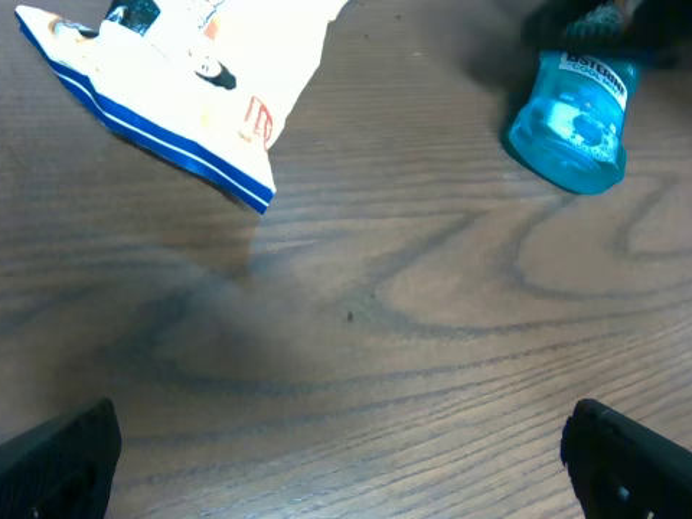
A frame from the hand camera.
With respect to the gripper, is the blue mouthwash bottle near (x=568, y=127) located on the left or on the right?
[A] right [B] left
[A] right

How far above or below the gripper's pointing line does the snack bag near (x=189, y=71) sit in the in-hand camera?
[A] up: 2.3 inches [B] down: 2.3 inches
[A] up: 2.3 inches

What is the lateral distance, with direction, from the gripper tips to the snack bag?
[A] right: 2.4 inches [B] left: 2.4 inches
[B] left: 2.4 inches

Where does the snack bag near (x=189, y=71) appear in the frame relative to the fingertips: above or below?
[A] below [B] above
[B] above

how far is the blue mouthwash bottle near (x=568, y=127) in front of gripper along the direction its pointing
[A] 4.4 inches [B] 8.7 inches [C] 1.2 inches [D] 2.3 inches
[B] 8.7 inches

